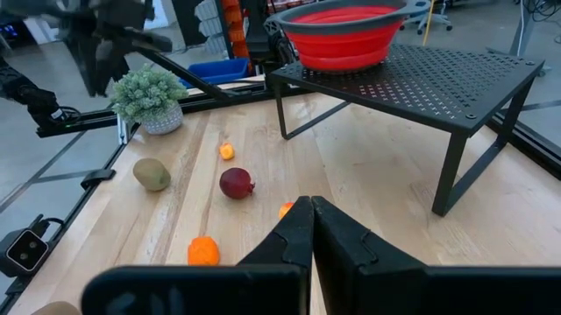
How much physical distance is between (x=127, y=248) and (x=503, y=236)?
1.589 feet

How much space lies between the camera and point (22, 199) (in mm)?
2046

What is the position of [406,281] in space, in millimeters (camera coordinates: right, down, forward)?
(17, 17, 38)

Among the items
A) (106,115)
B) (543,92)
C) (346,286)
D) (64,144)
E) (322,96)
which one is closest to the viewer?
(346,286)

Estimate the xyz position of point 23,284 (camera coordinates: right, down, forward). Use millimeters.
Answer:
(-341, 166, 370)

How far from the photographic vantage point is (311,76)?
0.443 m

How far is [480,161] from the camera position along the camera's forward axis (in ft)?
1.404

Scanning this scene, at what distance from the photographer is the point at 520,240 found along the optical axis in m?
0.319

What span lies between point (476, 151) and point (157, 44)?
0.514 metres

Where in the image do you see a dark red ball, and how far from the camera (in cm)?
(237,183), 42.5 cm

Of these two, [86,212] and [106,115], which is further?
[106,115]

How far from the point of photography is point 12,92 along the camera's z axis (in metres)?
0.651

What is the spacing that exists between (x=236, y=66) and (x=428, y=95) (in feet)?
7.951

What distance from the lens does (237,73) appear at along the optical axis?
2457 millimetres

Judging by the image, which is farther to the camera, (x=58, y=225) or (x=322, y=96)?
(x=322, y=96)

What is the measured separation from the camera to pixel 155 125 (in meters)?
0.622

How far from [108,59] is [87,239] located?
0.267m

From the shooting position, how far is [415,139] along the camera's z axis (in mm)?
503
